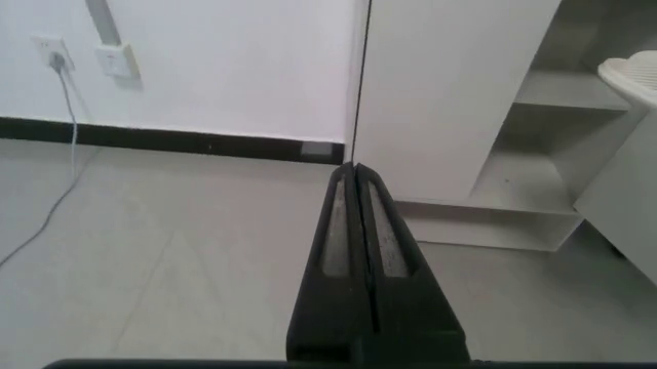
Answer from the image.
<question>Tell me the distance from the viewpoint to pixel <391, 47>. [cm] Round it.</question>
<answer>52 centimetres</answer>
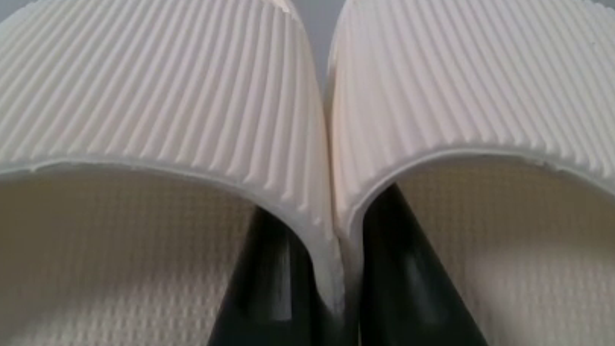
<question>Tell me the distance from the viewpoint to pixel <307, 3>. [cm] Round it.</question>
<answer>53 centimetres</answer>
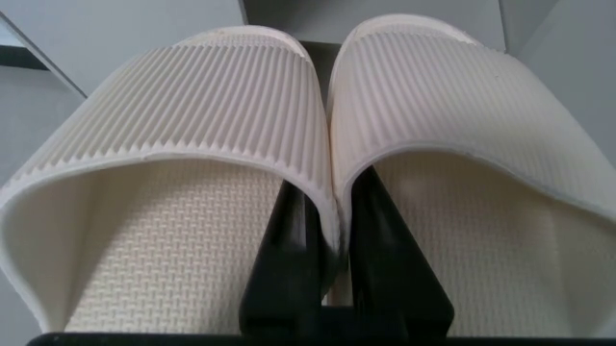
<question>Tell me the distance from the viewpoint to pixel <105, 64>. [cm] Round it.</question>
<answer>38 centimetres</answer>
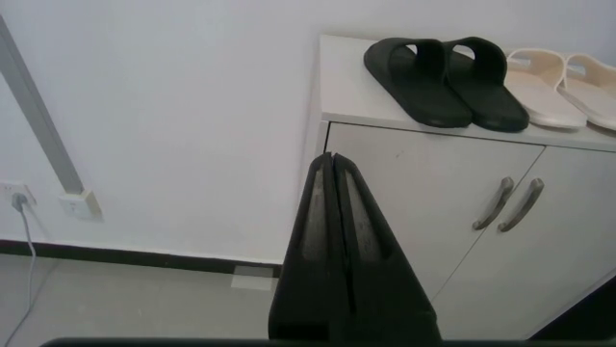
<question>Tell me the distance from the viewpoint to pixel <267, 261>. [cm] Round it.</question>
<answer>104 centimetres</answer>
